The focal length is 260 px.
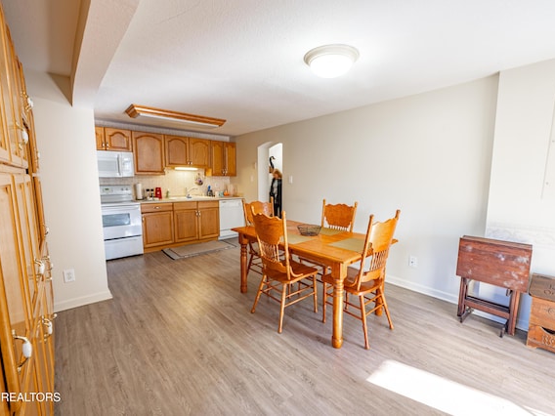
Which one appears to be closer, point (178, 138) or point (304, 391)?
point (304, 391)

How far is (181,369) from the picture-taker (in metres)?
1.82

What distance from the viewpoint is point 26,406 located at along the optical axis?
76 centimetres

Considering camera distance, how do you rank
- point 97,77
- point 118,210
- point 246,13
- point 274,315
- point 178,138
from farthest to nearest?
point 178,138 → point 118,210 → point 274,315 → point 97,77 → point 246,13

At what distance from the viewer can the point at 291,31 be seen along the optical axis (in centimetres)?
164

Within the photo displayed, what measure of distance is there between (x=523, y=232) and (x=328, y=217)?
5.87ft

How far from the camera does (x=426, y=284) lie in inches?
113

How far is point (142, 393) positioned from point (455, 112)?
3523 mm

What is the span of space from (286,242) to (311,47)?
1453mm

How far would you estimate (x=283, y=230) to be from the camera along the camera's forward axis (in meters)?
2.01

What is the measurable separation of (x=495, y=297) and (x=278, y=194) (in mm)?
4501

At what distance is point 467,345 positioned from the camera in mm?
2009

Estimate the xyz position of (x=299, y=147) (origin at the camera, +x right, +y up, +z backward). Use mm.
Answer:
(373, 992, -4224)

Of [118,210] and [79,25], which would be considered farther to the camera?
[118,210]

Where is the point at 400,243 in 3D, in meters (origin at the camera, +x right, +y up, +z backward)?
(1.50, -0.44, -3.07)

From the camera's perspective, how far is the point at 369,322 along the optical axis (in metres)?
2.34

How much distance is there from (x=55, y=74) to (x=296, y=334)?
313 centimetres

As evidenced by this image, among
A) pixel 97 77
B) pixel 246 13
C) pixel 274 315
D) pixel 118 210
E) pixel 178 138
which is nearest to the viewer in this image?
pixel 246 13

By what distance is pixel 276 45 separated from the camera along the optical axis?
1805mm

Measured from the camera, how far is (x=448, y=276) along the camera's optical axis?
2673 mm

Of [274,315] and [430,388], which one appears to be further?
[274,315]

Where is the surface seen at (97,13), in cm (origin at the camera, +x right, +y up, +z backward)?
(-81, 88, -119)

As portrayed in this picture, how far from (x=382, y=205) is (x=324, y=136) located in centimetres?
135
